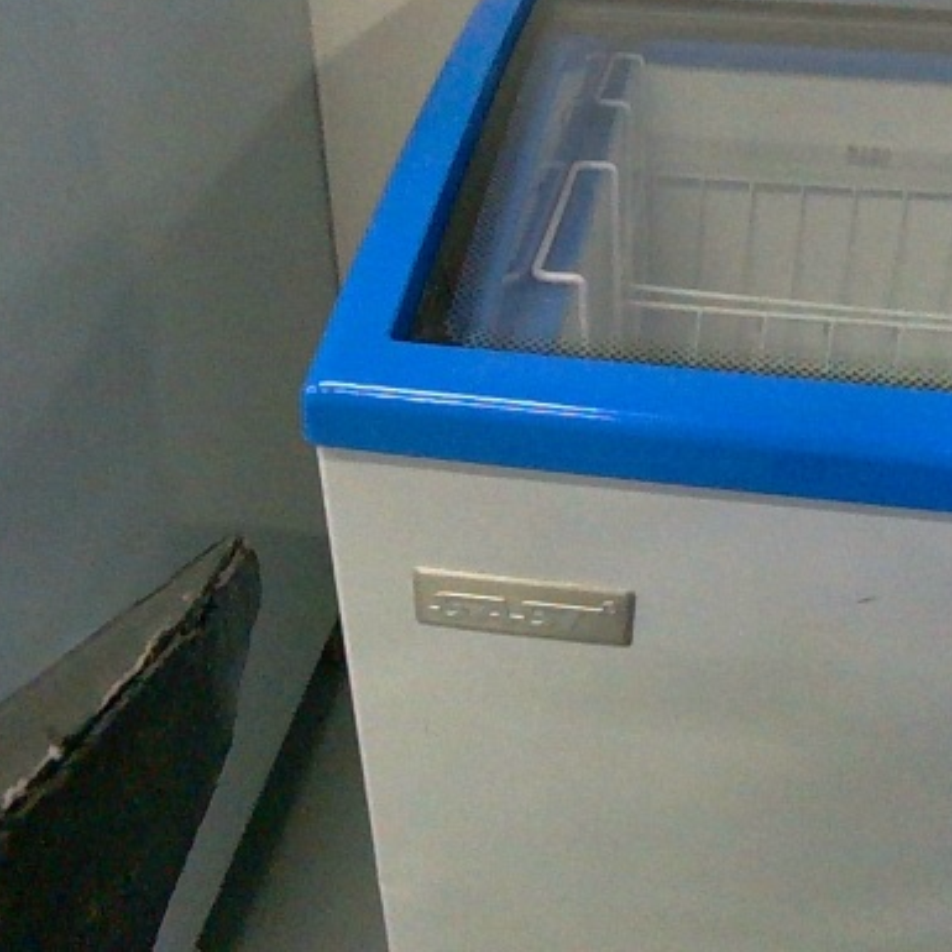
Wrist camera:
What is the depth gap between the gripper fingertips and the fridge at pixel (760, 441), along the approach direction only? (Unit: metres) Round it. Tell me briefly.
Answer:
Approximately 0.14 m.
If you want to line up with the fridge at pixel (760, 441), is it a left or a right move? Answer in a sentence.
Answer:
It's right for the fridge at pixel (760, 441).
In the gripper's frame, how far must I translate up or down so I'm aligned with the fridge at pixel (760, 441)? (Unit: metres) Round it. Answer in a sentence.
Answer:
Move the gripper 0.08 m down.
